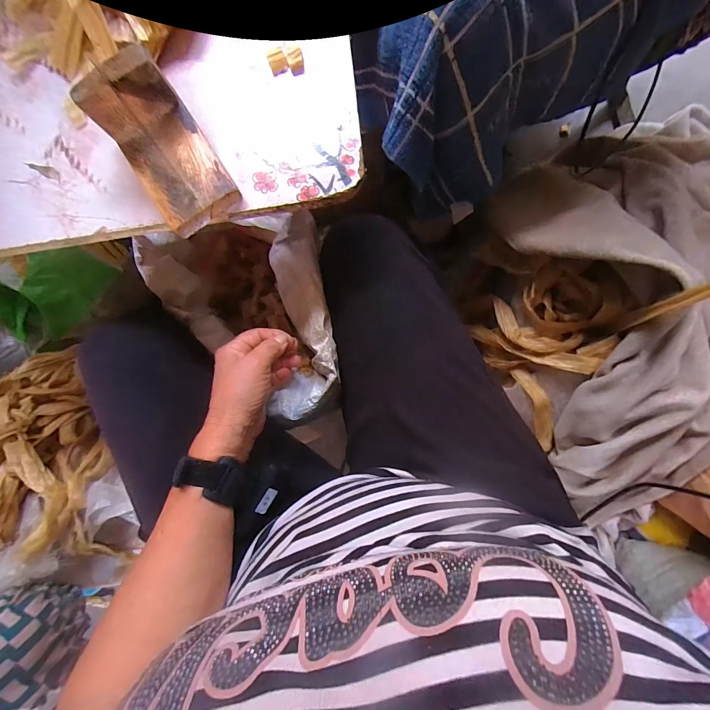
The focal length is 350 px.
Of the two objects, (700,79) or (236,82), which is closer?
(236,82)

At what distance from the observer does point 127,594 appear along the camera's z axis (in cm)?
25.6

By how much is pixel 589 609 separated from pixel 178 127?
15.69 inches

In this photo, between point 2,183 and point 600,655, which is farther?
point 2,183

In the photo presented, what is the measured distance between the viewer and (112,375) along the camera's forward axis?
1.153ft

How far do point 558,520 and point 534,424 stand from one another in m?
0.26

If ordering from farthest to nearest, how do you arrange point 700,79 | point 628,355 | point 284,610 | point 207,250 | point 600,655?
point 700,79 → point 207,250 → point 628,355 → point 284,610 → point 600,655

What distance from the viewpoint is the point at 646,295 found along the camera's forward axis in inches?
16.59

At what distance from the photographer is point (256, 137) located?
0.964 ft

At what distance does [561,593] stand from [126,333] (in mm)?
423

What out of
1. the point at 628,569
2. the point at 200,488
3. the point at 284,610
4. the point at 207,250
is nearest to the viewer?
the point at 284,610

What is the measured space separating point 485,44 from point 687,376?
434mm

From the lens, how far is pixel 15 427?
1.770 ft

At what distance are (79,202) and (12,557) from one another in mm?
560

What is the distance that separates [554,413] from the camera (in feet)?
1.73

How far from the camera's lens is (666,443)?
0.47 metres

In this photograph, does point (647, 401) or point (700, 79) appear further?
point (700, 79)

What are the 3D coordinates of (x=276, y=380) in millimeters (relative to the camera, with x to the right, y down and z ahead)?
(-88, 28, 389)

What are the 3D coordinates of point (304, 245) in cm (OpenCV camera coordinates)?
(-5.6, -12.0, 38.3)

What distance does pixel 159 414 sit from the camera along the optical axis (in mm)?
400

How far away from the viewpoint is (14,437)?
53.8cm

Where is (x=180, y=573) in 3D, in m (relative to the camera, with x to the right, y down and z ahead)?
(-0.132, 0.165, 0.262)

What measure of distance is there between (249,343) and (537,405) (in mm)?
425
